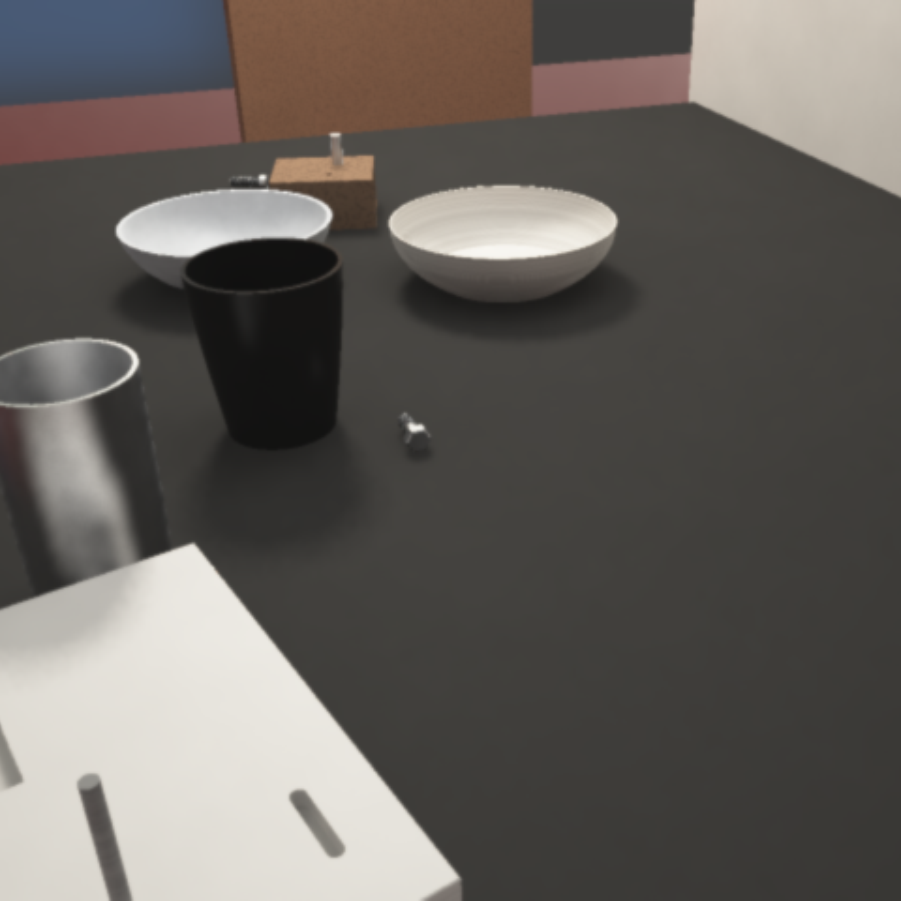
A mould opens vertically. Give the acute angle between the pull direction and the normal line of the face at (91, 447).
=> about 90°
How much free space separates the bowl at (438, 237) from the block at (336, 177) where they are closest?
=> about 3 inches
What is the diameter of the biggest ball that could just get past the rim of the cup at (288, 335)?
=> about 3 inches
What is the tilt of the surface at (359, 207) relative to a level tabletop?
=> about 90°
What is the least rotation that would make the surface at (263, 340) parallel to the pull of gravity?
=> about 6°
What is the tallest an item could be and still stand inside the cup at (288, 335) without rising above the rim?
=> about 4 inches
